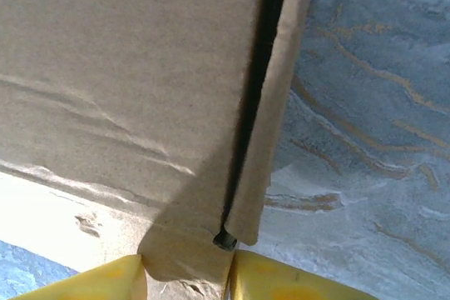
How far does the box at (103, 74) sit to either side of the jaws?
=> Something like 24mm to the left.
Say whether I should move up or down, in my camera's view, to point at the box at (103, 74).
=> Should be up.
How far in front of the tool tip does the box at (103, 74) sit along the gripper's pointing direction, ignoring sideways offset?
=> 23mm or so.
